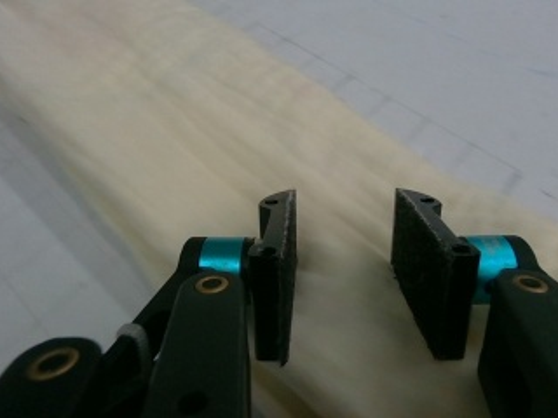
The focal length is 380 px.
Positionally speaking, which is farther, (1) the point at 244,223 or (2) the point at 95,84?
(2) the point at 95,84

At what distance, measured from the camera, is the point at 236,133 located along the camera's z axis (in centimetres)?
14.3

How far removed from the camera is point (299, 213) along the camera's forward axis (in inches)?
4.97

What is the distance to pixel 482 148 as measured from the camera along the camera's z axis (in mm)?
140

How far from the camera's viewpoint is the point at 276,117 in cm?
15.0

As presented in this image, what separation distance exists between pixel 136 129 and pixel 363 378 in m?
0.12

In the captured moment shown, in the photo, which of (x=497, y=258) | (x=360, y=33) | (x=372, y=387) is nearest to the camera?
(x=497, y=258)

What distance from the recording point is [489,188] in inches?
5.11

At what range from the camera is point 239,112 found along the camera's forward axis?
0.491 ft

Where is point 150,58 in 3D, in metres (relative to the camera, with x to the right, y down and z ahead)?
(-0.055, -0.065, 0.167)

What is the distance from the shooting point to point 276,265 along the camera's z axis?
7.1 centimetres

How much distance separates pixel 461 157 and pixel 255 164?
0.252ft

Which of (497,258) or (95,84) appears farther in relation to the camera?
(95,84)

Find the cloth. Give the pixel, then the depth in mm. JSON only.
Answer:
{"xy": [154, 131], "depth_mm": 145}

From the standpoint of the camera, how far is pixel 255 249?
74 mm

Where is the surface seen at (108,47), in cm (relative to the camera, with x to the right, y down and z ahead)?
(-7.5, -7.1, 17.2)

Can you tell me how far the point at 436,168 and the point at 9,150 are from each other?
0.16 m

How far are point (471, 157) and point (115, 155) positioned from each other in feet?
0.43
